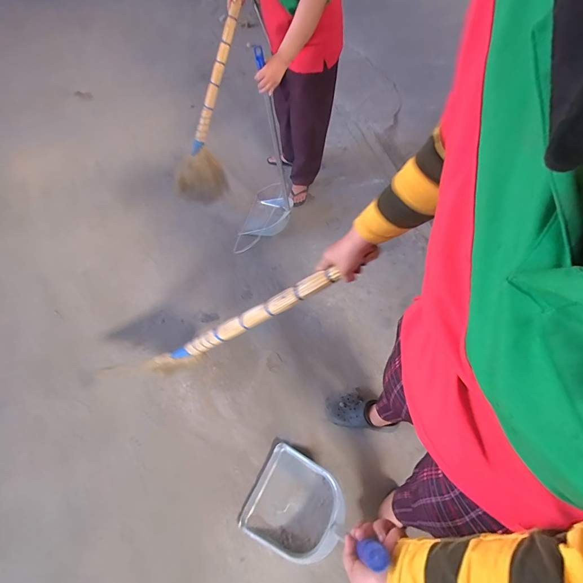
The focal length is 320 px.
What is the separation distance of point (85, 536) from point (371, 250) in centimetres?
128.5

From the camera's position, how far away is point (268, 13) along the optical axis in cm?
117.4

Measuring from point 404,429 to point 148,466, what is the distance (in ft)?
3.077

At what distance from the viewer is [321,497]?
41.15 inches

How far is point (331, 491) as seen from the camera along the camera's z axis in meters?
1.013

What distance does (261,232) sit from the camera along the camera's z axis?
1.617 m

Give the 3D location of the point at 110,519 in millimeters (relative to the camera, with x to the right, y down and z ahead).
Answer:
(-609, 764, 1064)

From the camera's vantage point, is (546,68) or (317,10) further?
(317,10)

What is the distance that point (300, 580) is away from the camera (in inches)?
37.87

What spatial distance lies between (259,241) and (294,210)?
28.7 cm

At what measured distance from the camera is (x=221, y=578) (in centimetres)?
97.2

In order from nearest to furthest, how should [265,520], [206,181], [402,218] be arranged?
[402,218]
[265,520]
[206,181]

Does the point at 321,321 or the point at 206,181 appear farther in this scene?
the point at 206,181

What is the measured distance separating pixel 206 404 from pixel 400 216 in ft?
3.455

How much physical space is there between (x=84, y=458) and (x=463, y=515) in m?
1.270

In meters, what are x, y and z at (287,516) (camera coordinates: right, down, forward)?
(-0.012, 0.735, 1.033)

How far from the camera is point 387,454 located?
3.750ft

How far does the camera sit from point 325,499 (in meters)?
1.039

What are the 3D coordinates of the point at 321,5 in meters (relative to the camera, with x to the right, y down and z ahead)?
(0.096, -0.925, 1.027)

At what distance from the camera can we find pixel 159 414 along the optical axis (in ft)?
4.038

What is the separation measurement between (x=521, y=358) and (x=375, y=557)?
0.322 meters

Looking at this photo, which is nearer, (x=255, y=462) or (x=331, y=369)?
(x=255, y=462)

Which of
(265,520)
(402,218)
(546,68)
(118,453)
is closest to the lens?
(546,68)
